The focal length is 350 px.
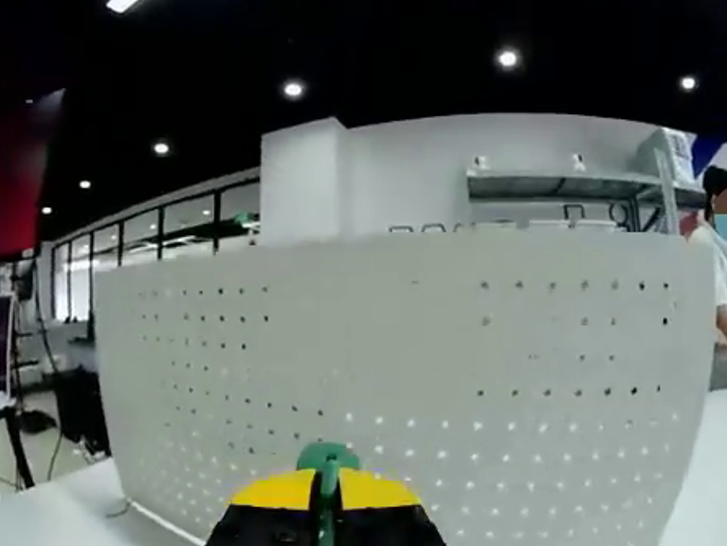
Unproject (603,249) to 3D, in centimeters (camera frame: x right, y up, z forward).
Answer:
(17.8, 2.2, 21.0)

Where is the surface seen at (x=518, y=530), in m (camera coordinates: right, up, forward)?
(0.139, -0.208, 0.209)

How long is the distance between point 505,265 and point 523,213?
2.533m

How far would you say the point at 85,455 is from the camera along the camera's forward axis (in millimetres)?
1568

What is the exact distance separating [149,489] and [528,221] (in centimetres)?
270.8

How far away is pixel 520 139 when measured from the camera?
2.489 metres

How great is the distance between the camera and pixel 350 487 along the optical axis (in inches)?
3.56

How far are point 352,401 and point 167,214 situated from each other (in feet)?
15.814

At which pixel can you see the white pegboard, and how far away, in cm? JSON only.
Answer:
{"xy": [451, 396], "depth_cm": 23.8}

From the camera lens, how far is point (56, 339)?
3.270 meters

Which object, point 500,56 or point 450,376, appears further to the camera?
point 500,56

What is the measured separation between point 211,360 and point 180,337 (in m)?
0.049

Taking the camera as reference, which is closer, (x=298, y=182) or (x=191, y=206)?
(x=298, y=182)

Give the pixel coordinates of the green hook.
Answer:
[324, 471]

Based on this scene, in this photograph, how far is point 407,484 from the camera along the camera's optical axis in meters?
0.242

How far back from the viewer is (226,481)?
11.72 inches

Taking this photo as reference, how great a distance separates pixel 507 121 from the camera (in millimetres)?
2527

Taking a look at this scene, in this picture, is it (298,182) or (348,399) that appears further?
(298,182)

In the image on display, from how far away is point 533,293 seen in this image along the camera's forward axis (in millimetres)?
225
